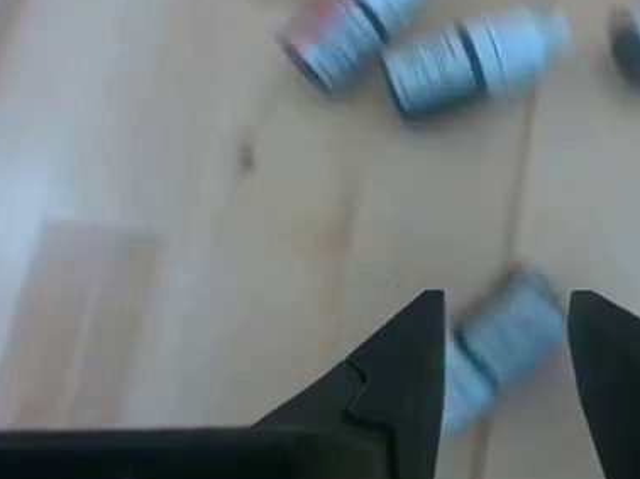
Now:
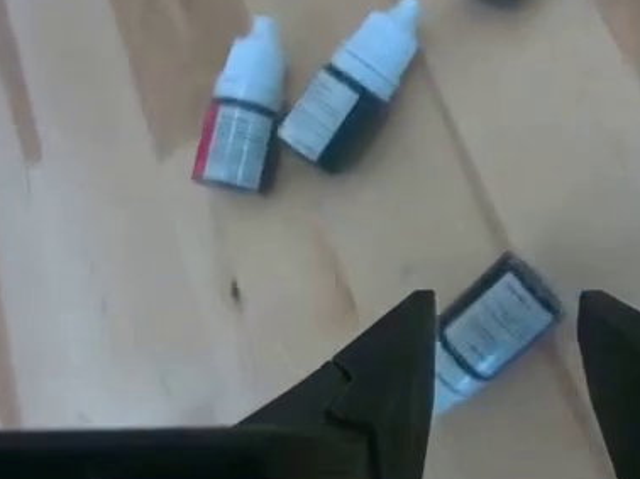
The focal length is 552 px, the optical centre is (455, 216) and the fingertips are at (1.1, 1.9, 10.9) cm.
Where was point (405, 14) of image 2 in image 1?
[550, 34]
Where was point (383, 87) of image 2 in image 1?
[496, 81]
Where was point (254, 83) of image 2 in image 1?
[387, 0]
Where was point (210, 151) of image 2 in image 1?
[314, 33]
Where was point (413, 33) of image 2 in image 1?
[546, 58]
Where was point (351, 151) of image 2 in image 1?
[435, 113]
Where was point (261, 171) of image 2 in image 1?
[343, 77]
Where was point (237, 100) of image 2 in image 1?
[365, 5]
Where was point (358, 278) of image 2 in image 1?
[365, 218]
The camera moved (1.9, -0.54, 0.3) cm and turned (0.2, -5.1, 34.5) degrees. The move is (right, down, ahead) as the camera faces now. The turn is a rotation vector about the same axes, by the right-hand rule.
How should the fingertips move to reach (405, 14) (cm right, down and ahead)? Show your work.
Match in image 1: (550, 34)
Lens distortion: small
Without the rotation = (550, 34) rotated by (-0.2, 5.1, -34.5) degrees = (477, -2)
Parallax in x = 477 - 405 = 72 px
Pixels from centre = 477 - 455 = 22 px
Depth = (focal length · move right - pixels from centre · move ahead) / parallax = (552 · 1.9 - 22 · 0.3) / 72 = (1048.8 - 6.6) / 72 = 1042.2 / 72 = 14.5 cm
Right of the camera = (x - centre x) · depth / focal length = (405 - 455) · 14.5 / 552 = -1.3 cm
Down from the camera = (y - centre y) · depth / focal length = (14 - 216) · 14.5 / 552 = -5.3 cm
Offset = (right, down, depth) - fingertips = (-1.3, -5.3, 14.5) - (1.1, 1.9, 10.9) = (-2.4, -7.2, 3.6) cm
If I closed now, would that point be between the fingertips? no
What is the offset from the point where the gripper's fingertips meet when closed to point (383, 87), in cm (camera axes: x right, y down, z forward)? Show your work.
Match in image 1: (496, 81)
Lens distortion: small
Without the rotation = (496, 81) rotated by (-0.2, 5.1, -34.5) degrees = (459, 69)
Parallax in x = 459 - 383 = 76 px
Pixels from centre = 459 - 455 = 4 px
Depth = (focal length · move right - pixels from centre · move ahead) / parallax = (552 · 1.9 - 4 · 0.3) / 76 = (1048.8 - 1.2) / 76 = 1047.6 / 76 = 13.8 cm
Right of the camera = (x - centre x) · depth / focal length = (383 - 455) · 13.8 / 552 = -1.8 cm
Down from the camera = (y - centre y) · depth / focal length = (87 - 216) · 13.8 / 552 = -3.2 cm
Offset = (right, down, depth) - fingertips = (-1.8, -3.2, 13.8) - (1.1, 1.9, 10.9) = (-2.9, -5.1, 2.9) cm
If I closed now, would that point be between the fingertips? no
